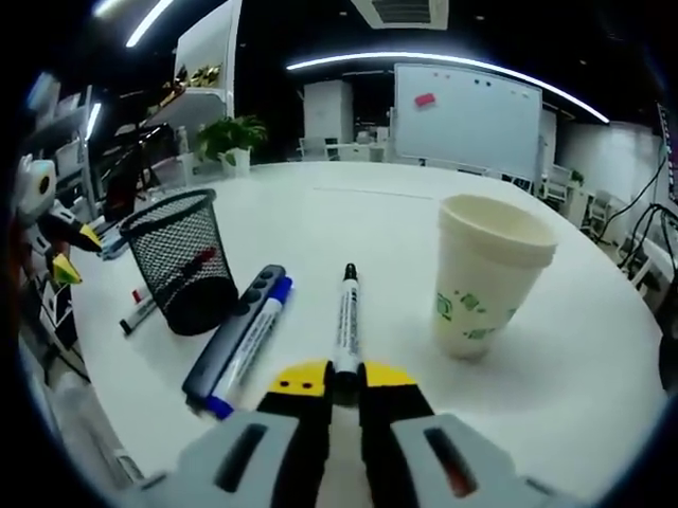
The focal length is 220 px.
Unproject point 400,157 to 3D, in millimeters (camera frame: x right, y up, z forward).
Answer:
(304, 573, 1200)

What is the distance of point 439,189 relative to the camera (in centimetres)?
55.3

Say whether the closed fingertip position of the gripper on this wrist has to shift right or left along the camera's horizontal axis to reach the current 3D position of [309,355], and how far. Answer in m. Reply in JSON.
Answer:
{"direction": "left", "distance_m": 0.038}

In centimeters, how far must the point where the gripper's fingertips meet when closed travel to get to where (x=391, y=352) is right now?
2.4

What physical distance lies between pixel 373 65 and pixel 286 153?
3.140 m

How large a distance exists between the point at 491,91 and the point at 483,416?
1421mm

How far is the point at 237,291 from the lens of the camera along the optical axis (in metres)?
0.192

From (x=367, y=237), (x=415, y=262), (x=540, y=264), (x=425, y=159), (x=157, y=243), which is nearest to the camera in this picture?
(x=540, y=264)

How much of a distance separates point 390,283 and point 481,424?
0.149 metres

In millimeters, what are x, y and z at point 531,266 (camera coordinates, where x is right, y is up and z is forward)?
(84, -5, 77)

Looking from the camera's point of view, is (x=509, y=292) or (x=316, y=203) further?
(x=316, y=203)

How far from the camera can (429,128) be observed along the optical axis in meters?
1.057

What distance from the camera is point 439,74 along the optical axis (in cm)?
87.1

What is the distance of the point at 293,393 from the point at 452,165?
1.329 m

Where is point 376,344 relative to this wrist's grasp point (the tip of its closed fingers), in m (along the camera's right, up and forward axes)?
(0.008, -0.007, 0.019)

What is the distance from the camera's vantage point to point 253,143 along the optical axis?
0.929m

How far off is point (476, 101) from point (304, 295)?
1340mm

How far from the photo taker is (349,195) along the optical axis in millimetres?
491

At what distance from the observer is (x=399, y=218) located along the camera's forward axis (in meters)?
0.360

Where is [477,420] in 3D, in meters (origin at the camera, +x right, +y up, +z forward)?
(0.074, -0.096, 0.086)

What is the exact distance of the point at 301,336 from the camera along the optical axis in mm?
153

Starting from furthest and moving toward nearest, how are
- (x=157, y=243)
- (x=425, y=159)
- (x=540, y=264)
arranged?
1. (x=425, y=159)
2. (x=157, y=243)
3. (x=540, y=264)

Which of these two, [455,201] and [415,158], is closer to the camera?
[455,201]

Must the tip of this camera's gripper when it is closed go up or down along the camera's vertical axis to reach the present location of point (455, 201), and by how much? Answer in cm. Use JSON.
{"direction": "up", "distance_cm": 8.9}

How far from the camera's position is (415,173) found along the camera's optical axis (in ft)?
2.611

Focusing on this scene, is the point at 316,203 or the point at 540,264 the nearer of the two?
the point at 540,264

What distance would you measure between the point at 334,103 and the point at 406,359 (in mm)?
6168
